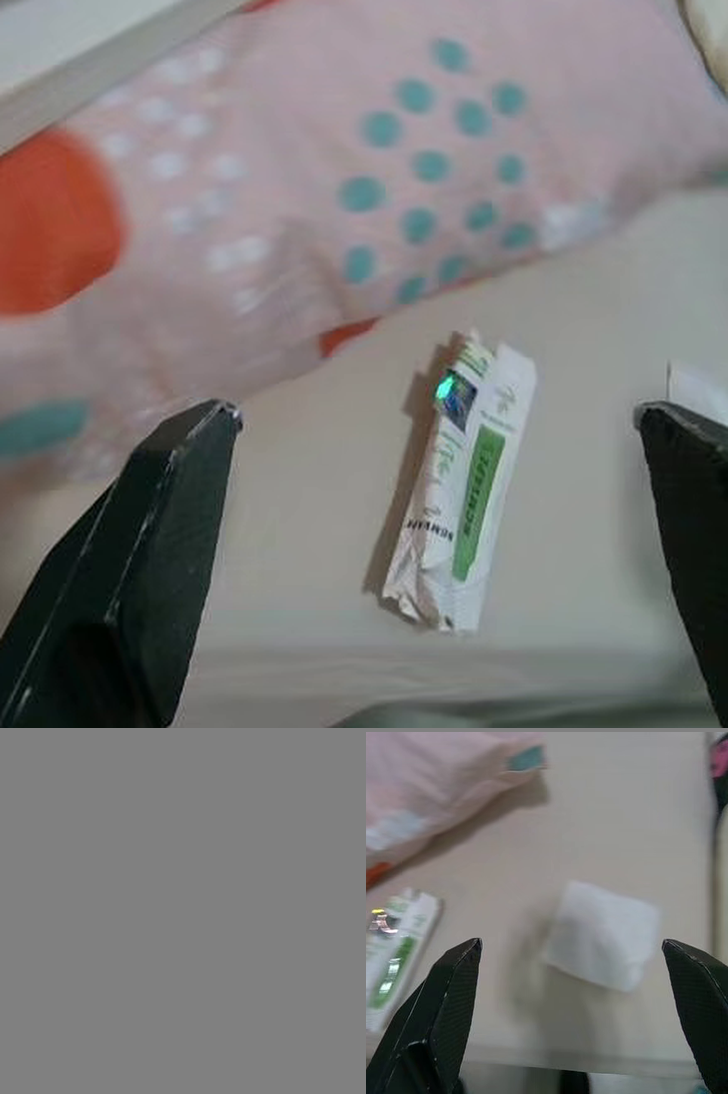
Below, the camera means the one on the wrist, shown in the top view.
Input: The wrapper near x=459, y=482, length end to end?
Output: 15.7 centimeters
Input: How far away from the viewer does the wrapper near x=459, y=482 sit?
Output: 33.5 centimeters
